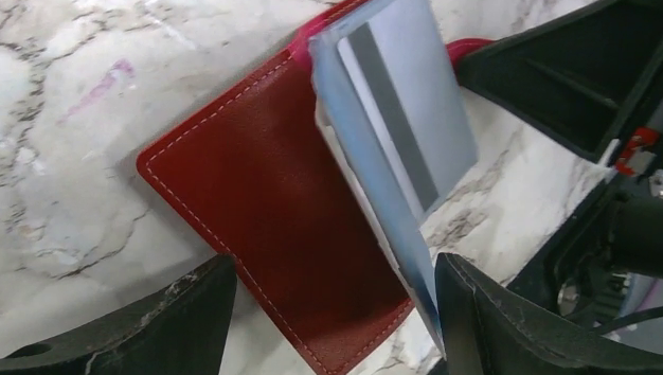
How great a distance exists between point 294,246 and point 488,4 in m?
0.171

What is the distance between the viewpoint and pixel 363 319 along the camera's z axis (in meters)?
0.181

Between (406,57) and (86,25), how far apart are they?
11.5 cm

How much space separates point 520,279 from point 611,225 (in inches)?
4.29

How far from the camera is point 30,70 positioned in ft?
0.416

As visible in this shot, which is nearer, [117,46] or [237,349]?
[117,46]

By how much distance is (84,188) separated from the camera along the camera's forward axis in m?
0.137

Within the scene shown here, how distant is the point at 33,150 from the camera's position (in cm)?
12.9

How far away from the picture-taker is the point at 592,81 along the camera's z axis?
18.1cm

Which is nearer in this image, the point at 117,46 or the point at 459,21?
the point at 117,46

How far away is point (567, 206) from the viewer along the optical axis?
32.2 cm

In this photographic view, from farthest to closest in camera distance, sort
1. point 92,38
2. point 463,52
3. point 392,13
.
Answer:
point 463,52
point 392,13
point 92,38

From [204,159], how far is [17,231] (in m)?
0.054

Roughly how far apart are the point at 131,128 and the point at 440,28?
0.150 meters

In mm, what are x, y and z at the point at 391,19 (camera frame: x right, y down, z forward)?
(24, -67, 184)

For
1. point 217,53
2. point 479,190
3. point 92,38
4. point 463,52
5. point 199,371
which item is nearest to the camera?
point 199,371

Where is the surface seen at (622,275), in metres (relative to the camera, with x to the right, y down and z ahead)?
(0.256, 0.078, 0.383)

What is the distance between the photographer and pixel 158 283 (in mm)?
152

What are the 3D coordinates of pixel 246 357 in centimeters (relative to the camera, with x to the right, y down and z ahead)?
(-3.2, 6.5, 17.4)

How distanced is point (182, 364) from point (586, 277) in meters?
0.329

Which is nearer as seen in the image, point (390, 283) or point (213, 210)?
point (213, 210)

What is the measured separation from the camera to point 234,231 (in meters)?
0.158

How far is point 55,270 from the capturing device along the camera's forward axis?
0.134m
